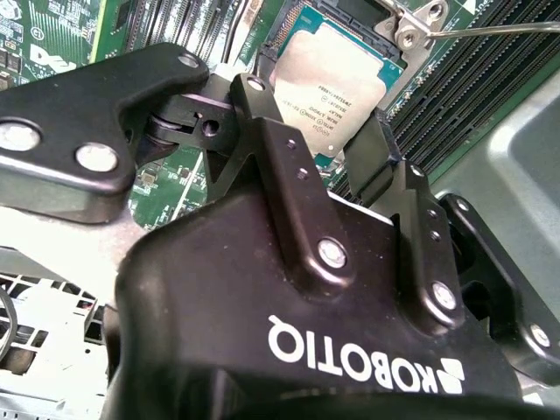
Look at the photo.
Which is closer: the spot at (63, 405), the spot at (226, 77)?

the spot at (226, 77)

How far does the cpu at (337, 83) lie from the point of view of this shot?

approximately 13.0 cm

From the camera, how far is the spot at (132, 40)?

approximately 14.1 cm

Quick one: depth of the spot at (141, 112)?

approximately 8.2 cm

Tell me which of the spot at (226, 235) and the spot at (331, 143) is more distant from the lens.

the spot at (331, 143)

